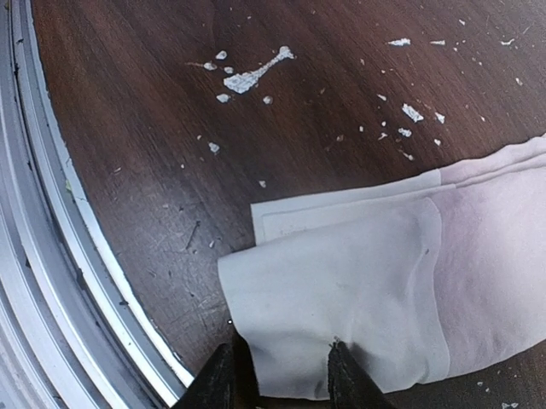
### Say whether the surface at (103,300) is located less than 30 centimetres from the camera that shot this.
Yes

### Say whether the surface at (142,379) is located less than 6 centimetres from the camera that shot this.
No

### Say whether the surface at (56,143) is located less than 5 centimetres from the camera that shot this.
No

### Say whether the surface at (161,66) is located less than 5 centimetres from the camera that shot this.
No

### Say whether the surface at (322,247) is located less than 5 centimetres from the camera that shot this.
No

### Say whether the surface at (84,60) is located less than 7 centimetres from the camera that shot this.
No

